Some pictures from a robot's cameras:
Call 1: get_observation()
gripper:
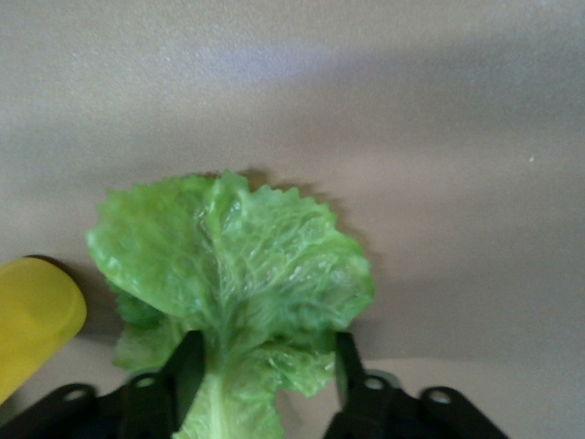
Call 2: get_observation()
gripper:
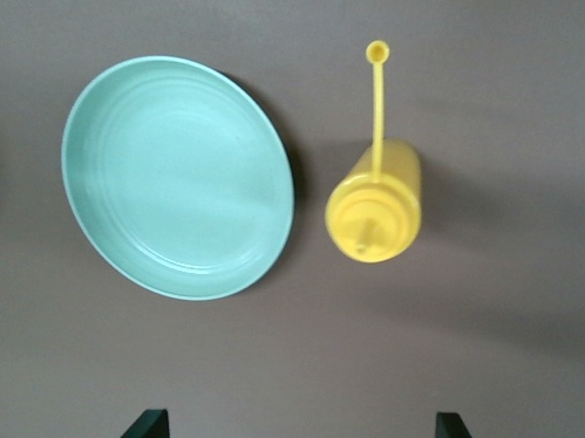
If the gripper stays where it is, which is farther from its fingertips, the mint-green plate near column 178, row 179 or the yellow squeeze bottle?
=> The mint-green plate.
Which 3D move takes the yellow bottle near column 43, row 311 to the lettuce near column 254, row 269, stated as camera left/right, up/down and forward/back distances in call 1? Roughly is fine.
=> Right 9 centimetres / up 2 centimetres / back 2 centimetres.
